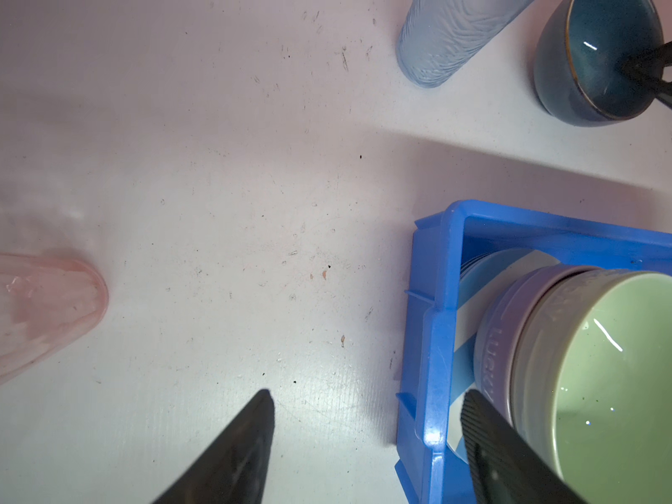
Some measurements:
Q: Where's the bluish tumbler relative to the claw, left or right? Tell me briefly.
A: right
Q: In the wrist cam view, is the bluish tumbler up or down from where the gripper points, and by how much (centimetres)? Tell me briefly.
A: You need 13.2 centimetres up.
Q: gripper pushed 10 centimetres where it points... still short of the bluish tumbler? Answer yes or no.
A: Yes
